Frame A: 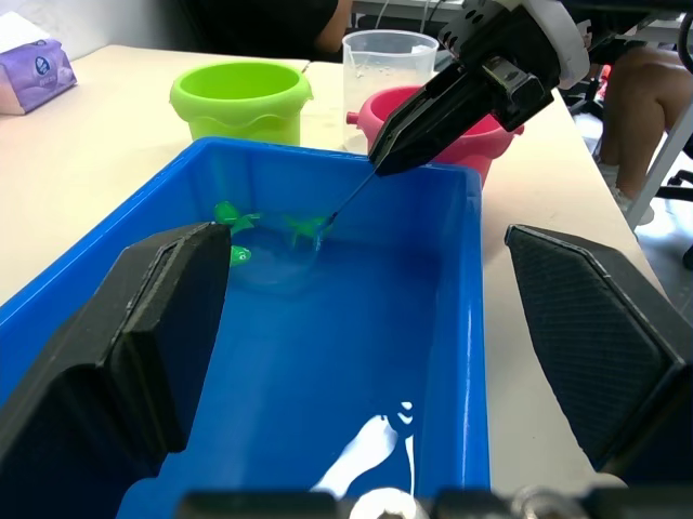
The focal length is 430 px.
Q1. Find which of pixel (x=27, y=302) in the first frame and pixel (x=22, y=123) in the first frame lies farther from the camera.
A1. pixel (x=22, y=123) in the first frame

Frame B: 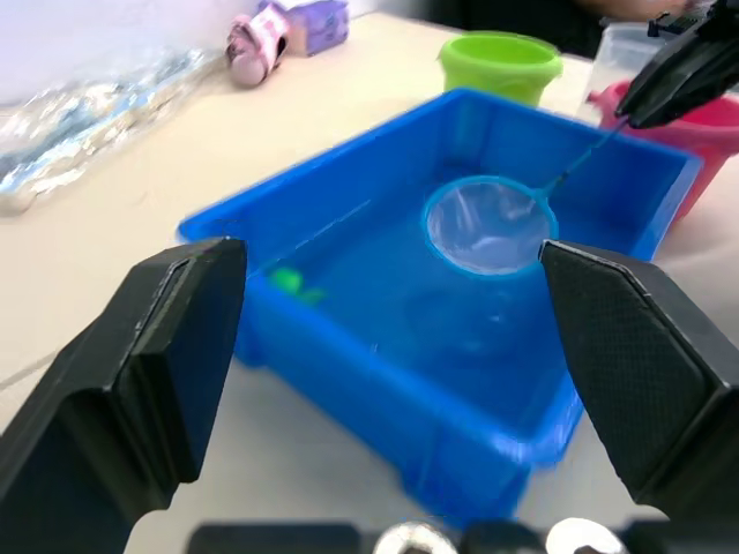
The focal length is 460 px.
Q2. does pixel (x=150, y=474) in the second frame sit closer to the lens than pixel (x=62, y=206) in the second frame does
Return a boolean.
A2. true

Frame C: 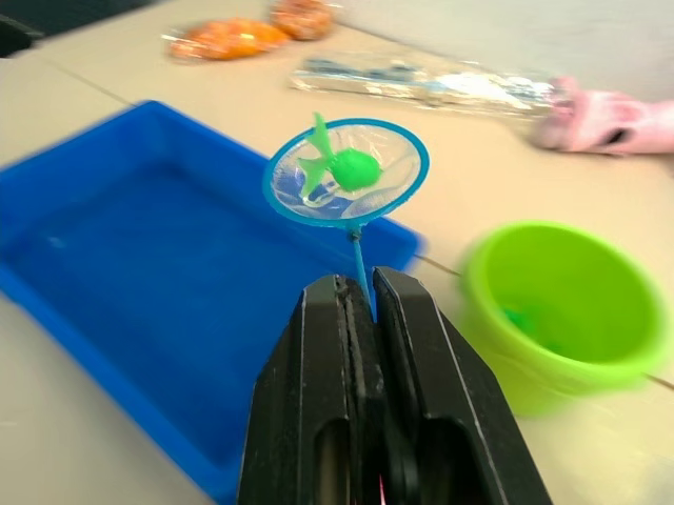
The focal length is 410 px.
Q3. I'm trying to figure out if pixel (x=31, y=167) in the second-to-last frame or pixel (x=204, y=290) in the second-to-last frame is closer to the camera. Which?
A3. pixel (x=204, y=290) in the second-to-last frame

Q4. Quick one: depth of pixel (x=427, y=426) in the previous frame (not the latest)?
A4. about 171 millimetres

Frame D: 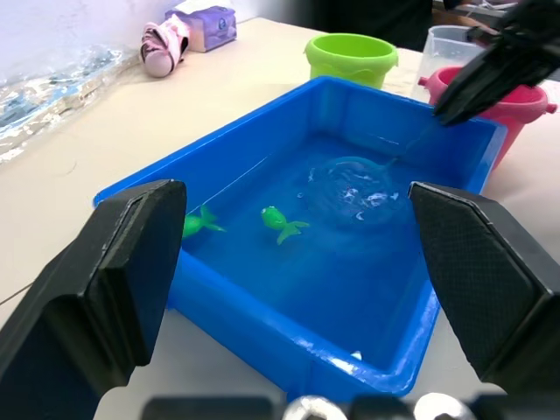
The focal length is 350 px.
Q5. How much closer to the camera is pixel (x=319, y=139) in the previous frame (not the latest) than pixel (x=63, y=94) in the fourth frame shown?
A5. 298 millimetres

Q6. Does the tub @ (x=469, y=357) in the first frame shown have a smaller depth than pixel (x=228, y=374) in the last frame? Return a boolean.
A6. true

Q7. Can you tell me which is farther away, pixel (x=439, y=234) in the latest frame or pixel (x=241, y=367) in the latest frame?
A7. pixel (x=241, y=367) in the latest frame

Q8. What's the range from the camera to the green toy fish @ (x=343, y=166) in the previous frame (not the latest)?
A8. about 184 millimetres

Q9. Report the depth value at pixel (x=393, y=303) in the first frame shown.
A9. about 278 millimetres

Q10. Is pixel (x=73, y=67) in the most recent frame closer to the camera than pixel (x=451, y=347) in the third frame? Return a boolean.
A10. false

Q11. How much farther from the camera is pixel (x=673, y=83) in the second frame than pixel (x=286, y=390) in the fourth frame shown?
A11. 33 millimetres

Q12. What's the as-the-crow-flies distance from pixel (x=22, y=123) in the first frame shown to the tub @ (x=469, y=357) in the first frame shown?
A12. about 625 millimetres

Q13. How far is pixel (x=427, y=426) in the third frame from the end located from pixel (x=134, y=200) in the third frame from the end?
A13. about 353 millimetres

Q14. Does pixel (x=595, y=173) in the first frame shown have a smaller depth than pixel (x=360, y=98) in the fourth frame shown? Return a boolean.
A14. false

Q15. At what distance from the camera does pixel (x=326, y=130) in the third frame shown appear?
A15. about 203 millimetres

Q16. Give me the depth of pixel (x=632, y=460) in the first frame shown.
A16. about 64 millimetres

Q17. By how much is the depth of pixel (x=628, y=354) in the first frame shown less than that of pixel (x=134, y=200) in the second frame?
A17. 348 millimetres

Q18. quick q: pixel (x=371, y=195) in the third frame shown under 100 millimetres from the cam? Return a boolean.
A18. false

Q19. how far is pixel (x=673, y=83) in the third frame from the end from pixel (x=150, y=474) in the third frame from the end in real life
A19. about 282 millimetres

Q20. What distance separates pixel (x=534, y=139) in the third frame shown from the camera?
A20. about 487 millimetres

